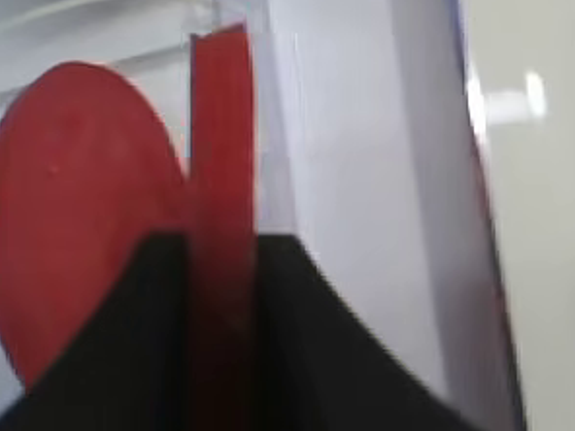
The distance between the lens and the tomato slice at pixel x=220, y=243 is 0.104 m.
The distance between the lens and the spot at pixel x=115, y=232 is 0.216 m.
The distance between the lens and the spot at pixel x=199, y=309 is 0.105 m.
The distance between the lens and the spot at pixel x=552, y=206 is 0.222 m.
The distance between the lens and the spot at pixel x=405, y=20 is 0.236 m.
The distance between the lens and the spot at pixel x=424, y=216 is 0.237 m.
